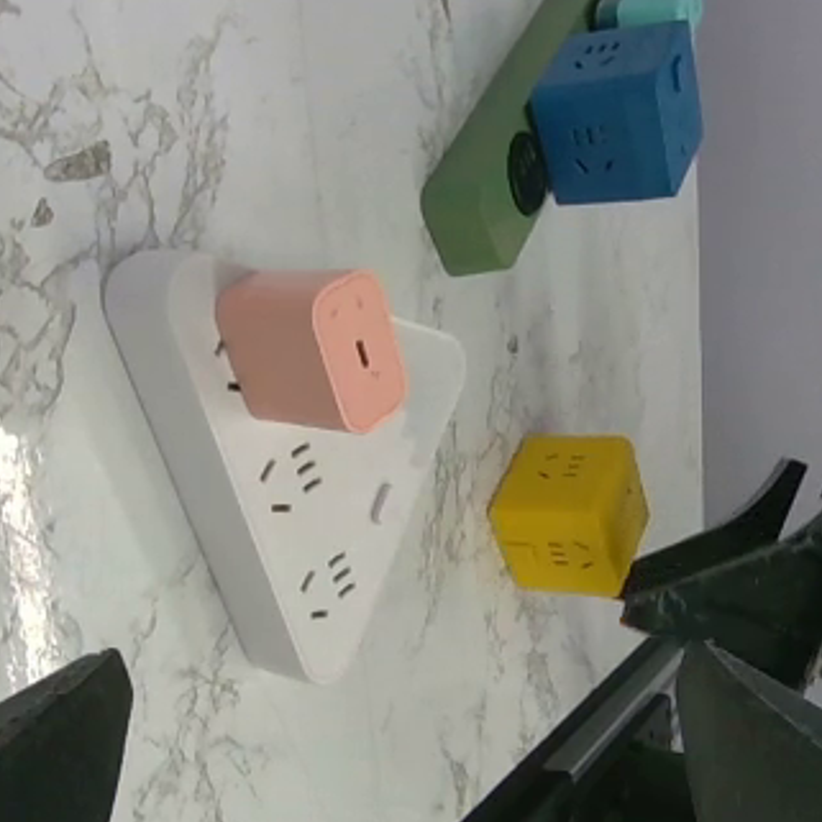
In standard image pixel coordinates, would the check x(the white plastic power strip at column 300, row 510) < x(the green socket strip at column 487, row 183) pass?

yes

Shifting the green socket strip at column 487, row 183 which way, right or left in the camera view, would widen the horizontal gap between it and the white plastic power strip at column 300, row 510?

right

